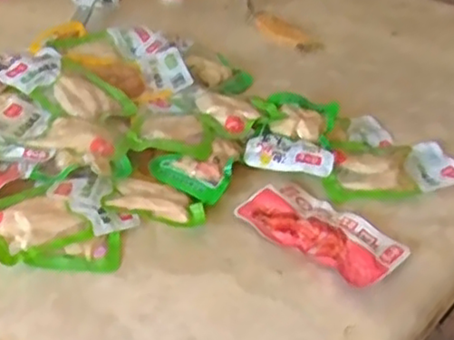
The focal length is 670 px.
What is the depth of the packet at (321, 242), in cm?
59.5
